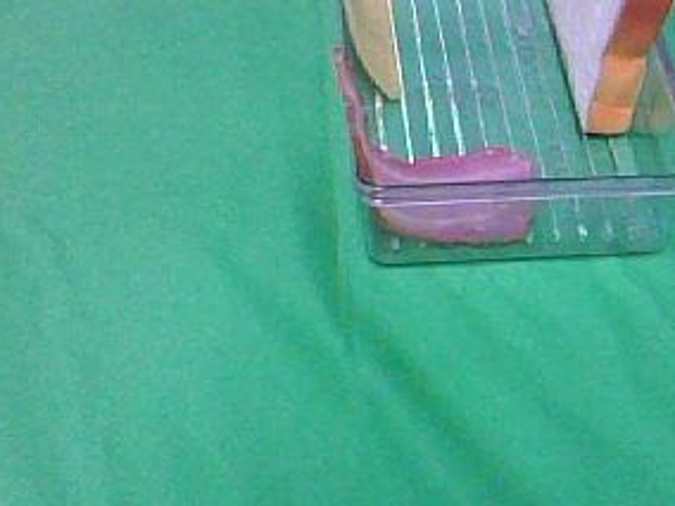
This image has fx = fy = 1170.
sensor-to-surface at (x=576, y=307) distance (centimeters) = 44.4
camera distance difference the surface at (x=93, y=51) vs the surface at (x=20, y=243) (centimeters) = 7.2
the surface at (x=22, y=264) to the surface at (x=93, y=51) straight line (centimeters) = 12.4
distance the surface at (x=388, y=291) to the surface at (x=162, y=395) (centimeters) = 9.3
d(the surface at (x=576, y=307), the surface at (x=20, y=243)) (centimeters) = 21.6
